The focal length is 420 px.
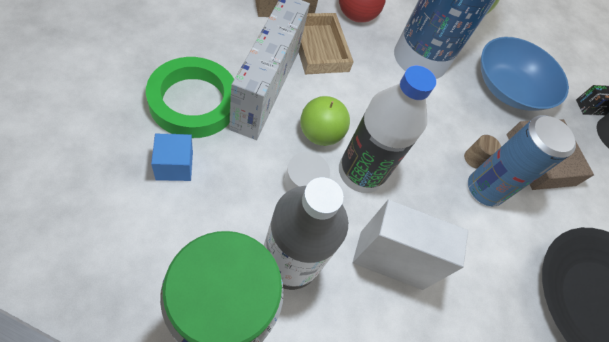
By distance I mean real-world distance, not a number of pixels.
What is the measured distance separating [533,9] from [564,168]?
373mm

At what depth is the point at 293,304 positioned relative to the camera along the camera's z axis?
44.1 cm

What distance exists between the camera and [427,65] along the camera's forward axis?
2.000ft

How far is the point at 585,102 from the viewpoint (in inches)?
25.84

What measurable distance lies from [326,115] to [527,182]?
243mm

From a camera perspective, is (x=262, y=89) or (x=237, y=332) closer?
(x=237, y=332)

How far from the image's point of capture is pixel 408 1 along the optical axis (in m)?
0.719

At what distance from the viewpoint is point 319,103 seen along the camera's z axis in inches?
19.91

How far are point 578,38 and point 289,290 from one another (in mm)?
695

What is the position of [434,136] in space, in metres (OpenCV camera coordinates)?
(0.180, -0.048, 0.585)

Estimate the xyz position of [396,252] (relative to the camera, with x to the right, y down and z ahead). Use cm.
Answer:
(9.0, 8.0, 41.4)

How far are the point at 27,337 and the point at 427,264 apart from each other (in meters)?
0.372

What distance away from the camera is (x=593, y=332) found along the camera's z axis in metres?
0.484

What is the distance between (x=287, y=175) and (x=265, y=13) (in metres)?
0.283

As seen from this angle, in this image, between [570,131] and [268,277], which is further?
[570,131]

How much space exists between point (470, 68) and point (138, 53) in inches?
19.39

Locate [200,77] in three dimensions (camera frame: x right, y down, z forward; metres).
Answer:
(-0.136, -0.123, 0.554)

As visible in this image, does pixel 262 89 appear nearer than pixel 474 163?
Yes

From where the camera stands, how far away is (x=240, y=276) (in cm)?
29.5

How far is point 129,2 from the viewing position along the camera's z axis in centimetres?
60.2

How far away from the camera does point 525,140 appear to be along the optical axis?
44.8cm

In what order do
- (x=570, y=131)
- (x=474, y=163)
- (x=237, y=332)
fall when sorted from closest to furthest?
1. (x=237, y=332)
2. (x=570, y=131)
3. (x=474, y=163)

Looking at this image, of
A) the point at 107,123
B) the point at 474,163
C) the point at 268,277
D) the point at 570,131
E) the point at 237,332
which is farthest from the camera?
the point at 474,163
